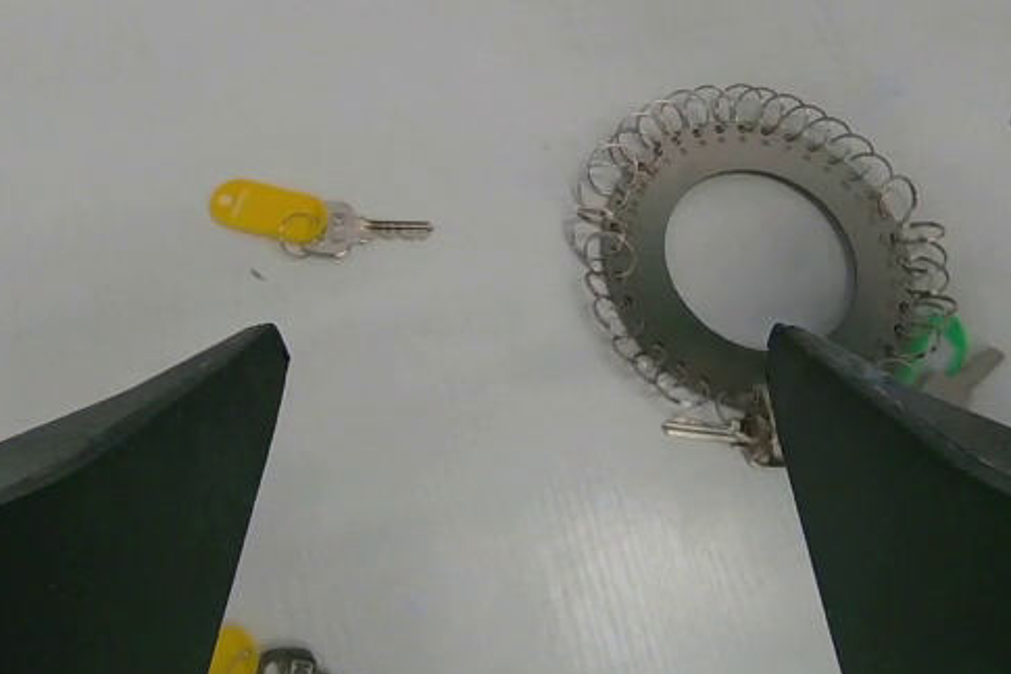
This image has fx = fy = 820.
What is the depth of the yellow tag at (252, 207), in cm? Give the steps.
Actual size ≈ 4.7 cm
Opposite edges: (213, 198), (325, 224)
Apparent size = sqrt((325 - 213)^2 + (224 - 198)^2) = 115 px
Depth = focal length * actual size / apparent size = 820 * 4.7 / 115 = 33.5 cm
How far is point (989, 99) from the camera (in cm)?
41.7
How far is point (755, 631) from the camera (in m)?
0.296
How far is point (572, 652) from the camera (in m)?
0.286
